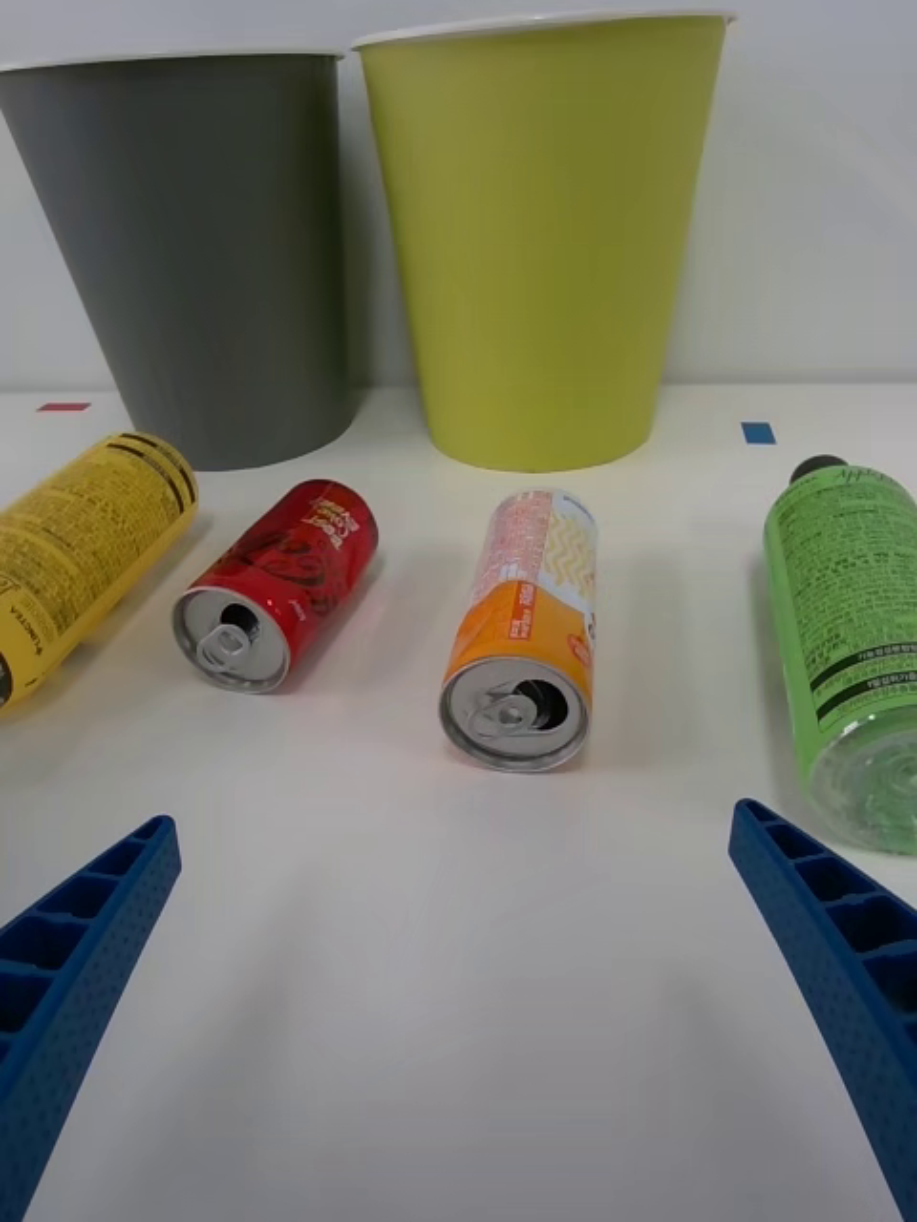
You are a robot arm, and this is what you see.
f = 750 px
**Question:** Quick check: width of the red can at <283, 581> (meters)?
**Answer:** Around 0.052m, I'd say.

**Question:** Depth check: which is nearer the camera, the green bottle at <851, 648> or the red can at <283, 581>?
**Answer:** The green bottle is nearer.

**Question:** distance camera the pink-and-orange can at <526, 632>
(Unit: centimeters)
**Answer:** I'd say 25.4cm.

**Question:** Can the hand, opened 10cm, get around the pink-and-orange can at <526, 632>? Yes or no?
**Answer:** Yes.

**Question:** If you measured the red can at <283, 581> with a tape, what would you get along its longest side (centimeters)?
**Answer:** Roughly 11.1cm.

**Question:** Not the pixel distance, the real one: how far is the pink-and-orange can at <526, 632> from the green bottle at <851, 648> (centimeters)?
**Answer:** approx 10.1cm

